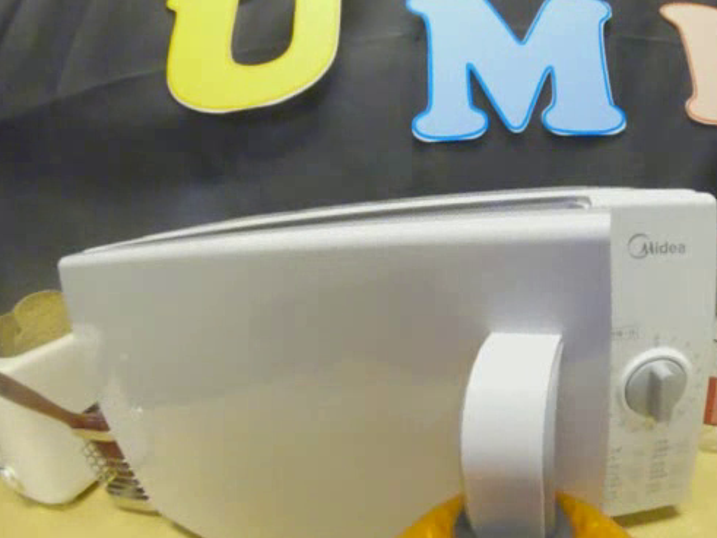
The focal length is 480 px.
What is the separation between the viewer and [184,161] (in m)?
0.695

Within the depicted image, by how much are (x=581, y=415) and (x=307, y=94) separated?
0.698 metres

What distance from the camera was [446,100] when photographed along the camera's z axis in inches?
26.91

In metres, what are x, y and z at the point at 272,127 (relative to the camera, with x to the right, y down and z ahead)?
(-0.146, -0.244, 0.695)

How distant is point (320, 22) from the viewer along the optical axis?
0.689m

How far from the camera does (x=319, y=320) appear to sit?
14.2 cm

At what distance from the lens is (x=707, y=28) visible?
24.37 inches

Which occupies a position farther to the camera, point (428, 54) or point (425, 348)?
point (428, 54)

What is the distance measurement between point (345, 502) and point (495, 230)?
12.7 cm

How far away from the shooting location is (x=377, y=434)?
14.1 cm

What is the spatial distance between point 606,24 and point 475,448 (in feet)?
2.895

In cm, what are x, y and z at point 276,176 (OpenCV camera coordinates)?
(-13.1, -15.8, 69.9)

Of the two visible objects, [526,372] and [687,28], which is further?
[687,28]

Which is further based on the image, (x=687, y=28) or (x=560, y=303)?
(x=687, y=28)

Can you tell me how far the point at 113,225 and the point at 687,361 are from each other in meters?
0.782

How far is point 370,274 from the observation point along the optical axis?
0.420 ft

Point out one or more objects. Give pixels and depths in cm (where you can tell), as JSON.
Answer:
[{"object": "toaster", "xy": [24, 420]}, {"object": "upright handle", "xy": [511, 427], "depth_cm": 9.6}]

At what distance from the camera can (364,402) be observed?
0.141m
